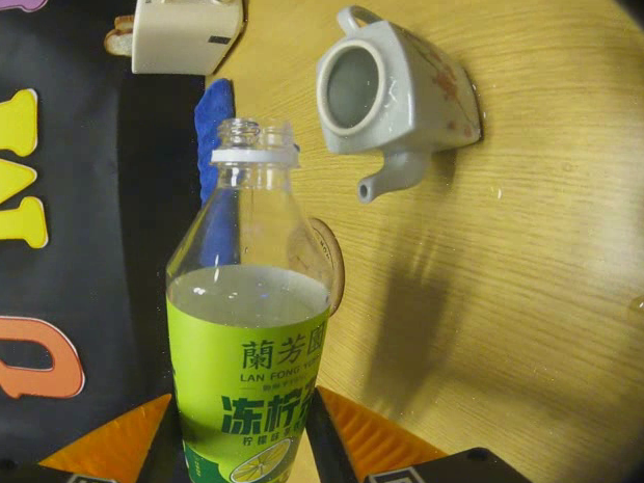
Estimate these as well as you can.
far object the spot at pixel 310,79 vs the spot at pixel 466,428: the spot at pixel 310,79
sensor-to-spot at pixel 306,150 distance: 0.303 meters
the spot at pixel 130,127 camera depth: 0.460 meters
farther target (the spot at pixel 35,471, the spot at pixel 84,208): the spot at pixel 84,208
